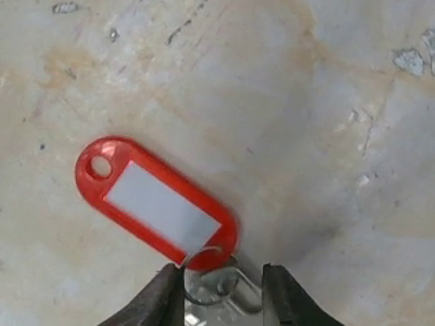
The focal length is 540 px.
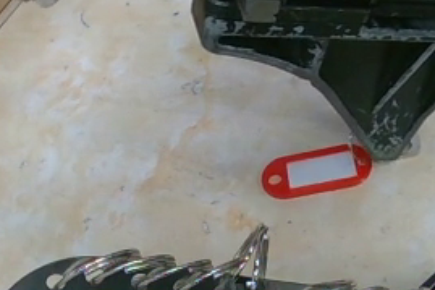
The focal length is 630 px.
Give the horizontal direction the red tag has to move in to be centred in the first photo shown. Right
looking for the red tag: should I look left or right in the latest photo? Right
